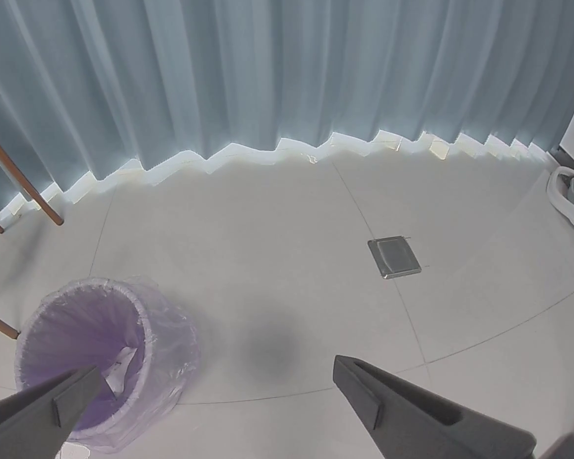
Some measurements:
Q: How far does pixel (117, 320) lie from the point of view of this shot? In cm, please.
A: Around 35.0 centimetres.
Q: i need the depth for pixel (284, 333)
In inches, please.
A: Around 20.5 inches.
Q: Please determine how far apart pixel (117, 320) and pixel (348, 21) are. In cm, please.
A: Around 89.9 centimetres.
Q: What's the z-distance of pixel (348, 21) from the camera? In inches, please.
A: Around 23.6 inches.
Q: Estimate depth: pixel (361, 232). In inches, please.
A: Around 28.3 inches.
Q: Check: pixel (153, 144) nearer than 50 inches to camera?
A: Yes.
